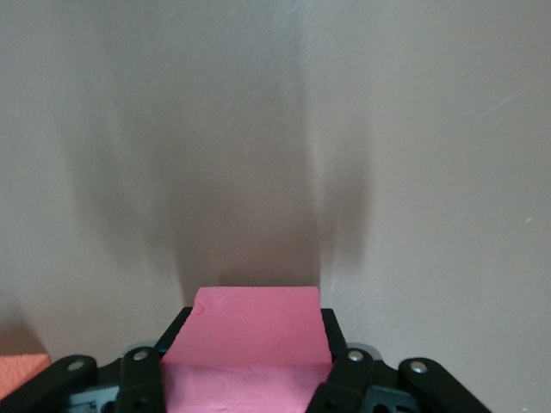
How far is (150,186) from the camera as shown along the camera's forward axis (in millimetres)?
161

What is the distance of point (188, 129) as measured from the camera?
0.155m

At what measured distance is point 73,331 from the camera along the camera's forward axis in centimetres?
17.8

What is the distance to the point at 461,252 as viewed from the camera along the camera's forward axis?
16.9 cm

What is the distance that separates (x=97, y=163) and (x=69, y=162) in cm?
1.4

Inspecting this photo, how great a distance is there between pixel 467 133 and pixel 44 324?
0.237 metres

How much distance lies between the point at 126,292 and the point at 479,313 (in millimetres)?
187

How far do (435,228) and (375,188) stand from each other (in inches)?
1.47

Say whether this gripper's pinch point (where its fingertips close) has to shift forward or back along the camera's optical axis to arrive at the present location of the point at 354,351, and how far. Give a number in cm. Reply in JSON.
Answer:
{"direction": "back", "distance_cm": 4.7}

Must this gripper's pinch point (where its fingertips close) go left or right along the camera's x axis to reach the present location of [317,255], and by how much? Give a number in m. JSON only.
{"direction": "right", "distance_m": 0.030}

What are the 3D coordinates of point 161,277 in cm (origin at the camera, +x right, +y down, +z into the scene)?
(-6.0, 3.5, 17.1)

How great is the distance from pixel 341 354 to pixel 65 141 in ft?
0.502

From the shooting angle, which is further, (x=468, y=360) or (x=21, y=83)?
(x=468, y=360)

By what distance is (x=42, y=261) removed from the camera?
0.555 feet

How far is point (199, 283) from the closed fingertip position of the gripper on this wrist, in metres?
0.040

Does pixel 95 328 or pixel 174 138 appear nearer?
pixel 174 138

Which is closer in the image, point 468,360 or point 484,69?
point 484,69

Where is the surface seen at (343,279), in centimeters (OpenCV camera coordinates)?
(3.4, 3.5, 17.1)

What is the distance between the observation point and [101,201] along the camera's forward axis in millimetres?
163

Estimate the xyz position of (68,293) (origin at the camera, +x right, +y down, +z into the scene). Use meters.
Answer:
(-0.110, 0.044, 0.173)

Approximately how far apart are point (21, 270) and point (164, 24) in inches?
5.58

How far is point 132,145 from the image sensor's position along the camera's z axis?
0.157 m

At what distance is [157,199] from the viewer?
0.532 ft

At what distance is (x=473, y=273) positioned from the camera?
0.561 ft

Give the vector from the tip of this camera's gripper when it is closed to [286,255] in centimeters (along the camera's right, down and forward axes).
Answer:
(1.4, -4.0, 0.4)
